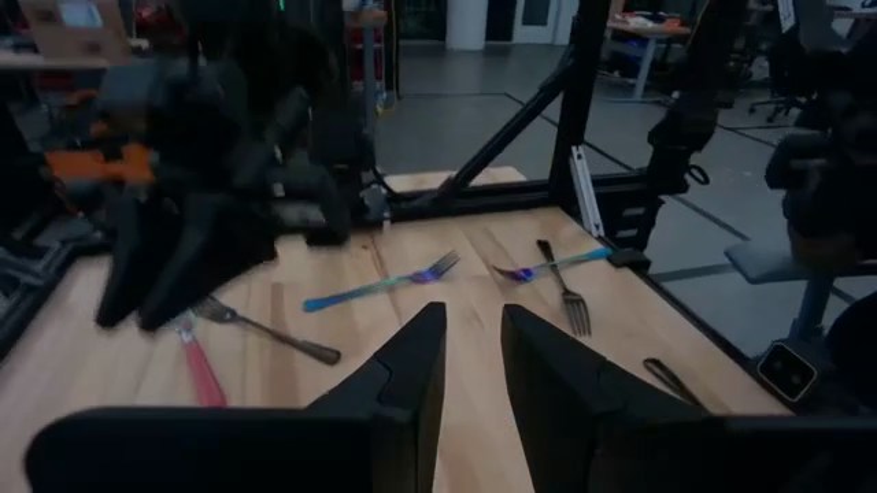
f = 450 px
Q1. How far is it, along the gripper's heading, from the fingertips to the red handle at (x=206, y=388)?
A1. 246 millimeters.

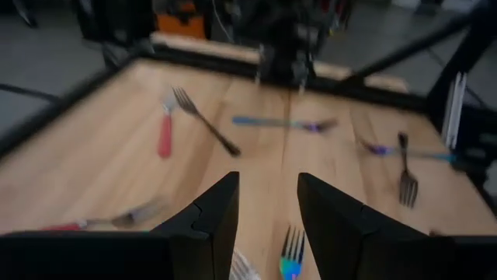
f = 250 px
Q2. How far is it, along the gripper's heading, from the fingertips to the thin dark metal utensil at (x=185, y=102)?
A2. 407 millimeters.

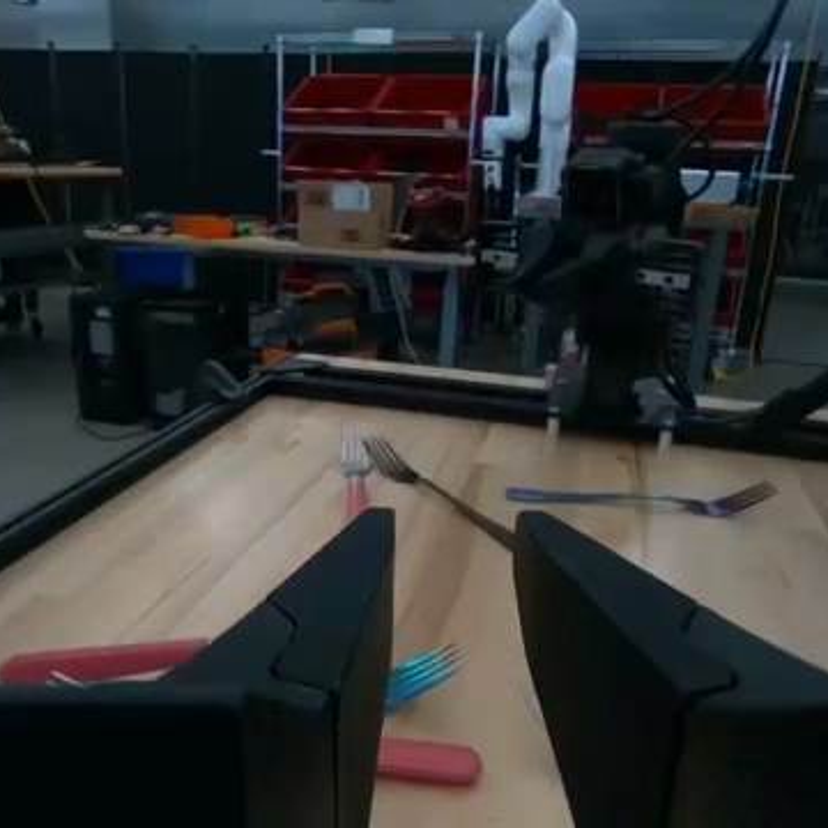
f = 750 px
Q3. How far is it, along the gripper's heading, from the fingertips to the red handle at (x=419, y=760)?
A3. 153 millimeters.

